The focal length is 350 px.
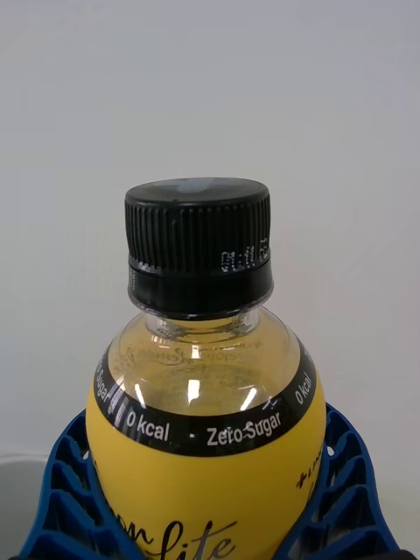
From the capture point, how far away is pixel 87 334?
270 mm

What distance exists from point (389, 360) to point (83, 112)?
0.895 ft

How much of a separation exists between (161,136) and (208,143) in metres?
0.032

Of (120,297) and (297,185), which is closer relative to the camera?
(297,185)

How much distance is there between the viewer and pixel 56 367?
0.923ft

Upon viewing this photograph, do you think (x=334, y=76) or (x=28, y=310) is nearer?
(x=334, y=76)

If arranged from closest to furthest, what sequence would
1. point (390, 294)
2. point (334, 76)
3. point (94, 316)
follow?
point (334, 76), point (390, 294), point (94, 316)

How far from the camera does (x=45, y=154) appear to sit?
23.9cm

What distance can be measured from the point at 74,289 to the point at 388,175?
0.230 meters

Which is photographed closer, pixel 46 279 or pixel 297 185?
pixel 297 185

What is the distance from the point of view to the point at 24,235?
0.840 ft

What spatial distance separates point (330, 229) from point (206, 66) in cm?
12.9

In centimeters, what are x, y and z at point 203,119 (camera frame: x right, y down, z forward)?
(-0.2, -10.5, 22.0)

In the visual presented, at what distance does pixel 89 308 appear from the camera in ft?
0.865

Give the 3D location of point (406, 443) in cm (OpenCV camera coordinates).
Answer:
(14.8, 11.9, 25.1)

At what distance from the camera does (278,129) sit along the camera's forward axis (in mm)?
215

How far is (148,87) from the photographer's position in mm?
220

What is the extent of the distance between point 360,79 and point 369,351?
176mm

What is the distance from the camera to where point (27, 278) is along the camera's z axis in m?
0.265

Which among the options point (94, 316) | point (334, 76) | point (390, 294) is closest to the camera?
point (334, 76)

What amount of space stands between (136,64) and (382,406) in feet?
0.956

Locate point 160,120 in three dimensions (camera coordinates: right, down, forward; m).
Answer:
(-0.030, -0.106, 0.224)

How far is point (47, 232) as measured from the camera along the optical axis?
252 mm
